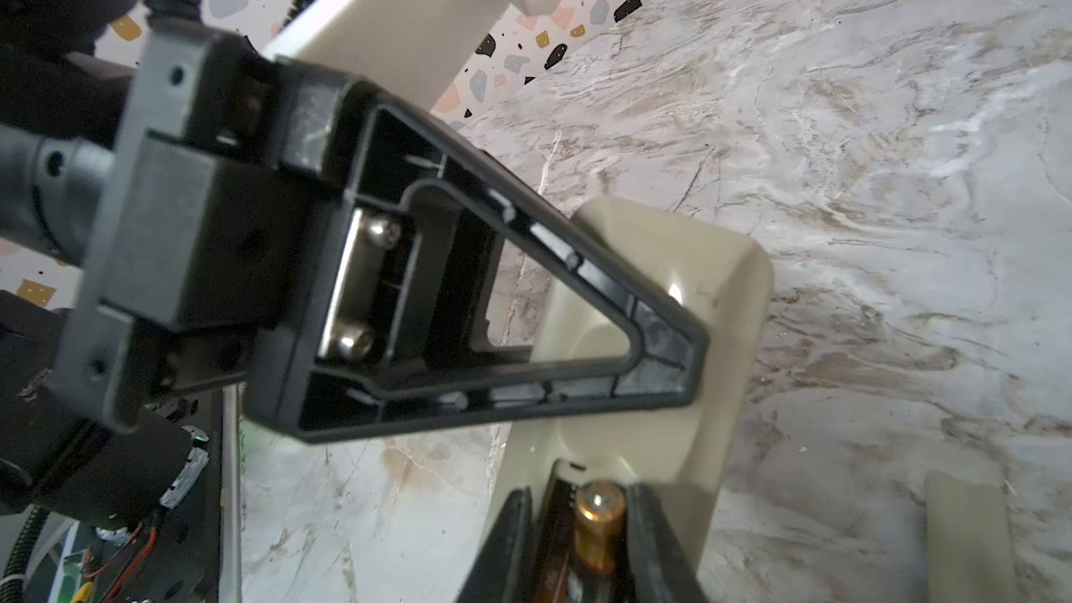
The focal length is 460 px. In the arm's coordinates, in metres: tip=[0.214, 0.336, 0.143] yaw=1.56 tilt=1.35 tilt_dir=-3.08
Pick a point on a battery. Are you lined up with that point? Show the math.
Battery: pixel (598, 517)
Where the gripper would land, going straight down: (577, 514)
Error right in the picture ≈ 0.007 m
Error up in the picture ≈ -0.006 m
Picture right, in the arm's axes = (cos(yaw), sin(yaw)) = (cos(1.56), sin(1.56)) = (0.011, 1.000)
Picture up, in the arm's axes = (-sin(yaw), cos(yaw)) = (-1.000, 0.011)
Move = error right * picture right + error up * picture up = 0.007 * (0.011, 1.000) + (-0.006) * (-1.000, 0.011) = (0.006, 0.007) m
Target = tip + move = (0.214, 0.336) + (0.006, 0.007) = (0.220, 0.343) m
Length of the move = sqrt(0.006^2 + 0.007^2) = 0.009 m
Lined up (within 0.02 m)? 0.009 < 0.02, so yes
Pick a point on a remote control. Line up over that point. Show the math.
Remote control: pixel (714, 270)
Where the gripper would land, going straight down: (577, 514)
Error right in the picture ≈ 0.039 m
Error up in the picture ≈ 0.031 m
Picture right, in the arm's axes = (cos(yaw), sin(yaw)) = (cos(1.56), sin(1.56)) = (0.011, 1.000)
Picture up, in the arm's axes = (-sin(yaw), cos(yaw)) = (-1.000, 0.011)
Move = error right * picture right + error up * picture up = 0.039 * (0.011, 1.000) + 0.031 * (-1.000, 0.011) = (-0.031, 0.039) m
Target = tip + move = (0.214, 0.336) + (-0.031, 0.039) = (0.183, 0.375) m
Length of the move = sqrt((-0.031)^2 + 0.039^2) = 0.050 m
Already lined up (within 0.02 m)? 0.050 >= 0.02, so no
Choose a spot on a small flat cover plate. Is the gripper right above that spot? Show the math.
Small flat cover plate: pixel (967, 551)
Where the gripper would land, going straight down: (577, 514)
Error right in the picture ≈ 0.107 m
Error up in the picture ≈ 0.018 m (as if seen from straight overhead; perspective puts the point's pixel below the landing spot)
Picture right, in the arm's axes = (cos(yaw), sin(yaw)) = (cos(1.56), sin(1.56)) = (0.011, 1.000)
Picture up, in the arm's axes = (-sin(yaw), cos(yaw)) = (-1.000, 0.011)
Move = error right * picture right + error up * picture up = 0.107 * (0.011, 1.000) + 0.018 * (-1.000, 0.011) = (-0.017, 0.107) m
Target = tip + move = (0.214, 0.336) + (-0.017, 0.107) = (0.197, 0.443) m
Length of the move = sqrt((-0.017)^2 + 0.107^2) = 0.108 m
Lined up (within 0.02 m)? 0.108 >= 0.02, so no
